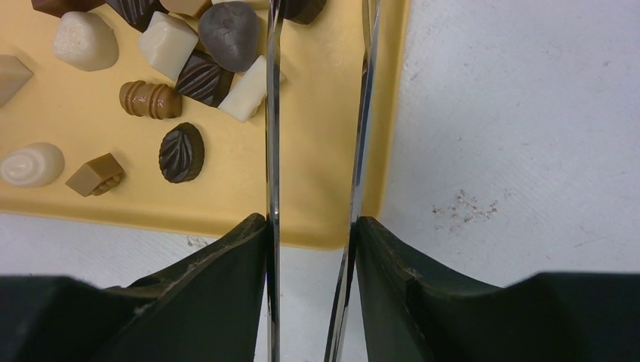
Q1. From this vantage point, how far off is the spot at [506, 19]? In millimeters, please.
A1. The camera is 170 millimeters from the spot at [506, 19].

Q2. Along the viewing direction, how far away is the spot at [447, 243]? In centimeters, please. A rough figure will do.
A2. It's 20 centimeters away.

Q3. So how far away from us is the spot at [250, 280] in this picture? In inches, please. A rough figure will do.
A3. Looks like 4 inches.

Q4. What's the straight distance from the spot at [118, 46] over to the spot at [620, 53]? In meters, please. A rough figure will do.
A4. Roughly 0.27 meters in a straight line.

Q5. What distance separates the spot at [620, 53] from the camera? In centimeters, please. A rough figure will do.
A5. Around 17 centimeters.

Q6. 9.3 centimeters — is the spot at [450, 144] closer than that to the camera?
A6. no

